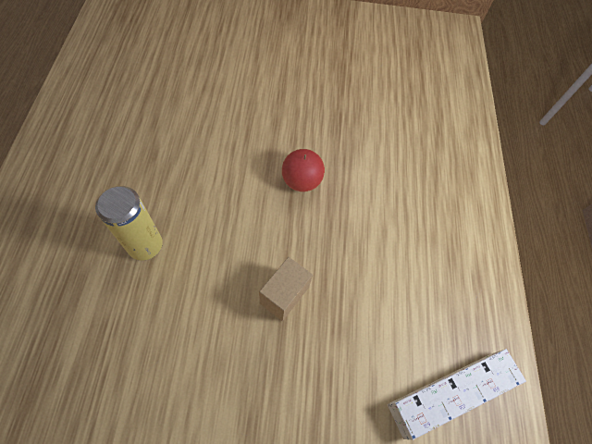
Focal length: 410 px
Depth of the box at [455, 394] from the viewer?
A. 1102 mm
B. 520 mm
B. 520 mm
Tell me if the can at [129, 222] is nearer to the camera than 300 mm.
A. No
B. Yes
A. No
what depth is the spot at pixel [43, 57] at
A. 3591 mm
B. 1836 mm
B. 1836 mm
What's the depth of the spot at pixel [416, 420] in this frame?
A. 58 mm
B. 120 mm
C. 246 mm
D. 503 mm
D. 503 mm
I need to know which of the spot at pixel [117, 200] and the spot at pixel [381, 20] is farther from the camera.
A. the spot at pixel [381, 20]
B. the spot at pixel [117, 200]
A. the spot at pixel [381, 20]
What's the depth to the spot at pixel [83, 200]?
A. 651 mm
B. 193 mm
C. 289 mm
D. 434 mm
A. 651 mm
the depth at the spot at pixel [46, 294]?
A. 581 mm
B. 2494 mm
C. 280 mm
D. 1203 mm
A. 581 mm
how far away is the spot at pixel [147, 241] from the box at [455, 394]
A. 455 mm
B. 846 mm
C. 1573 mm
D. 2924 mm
A. 455 mm
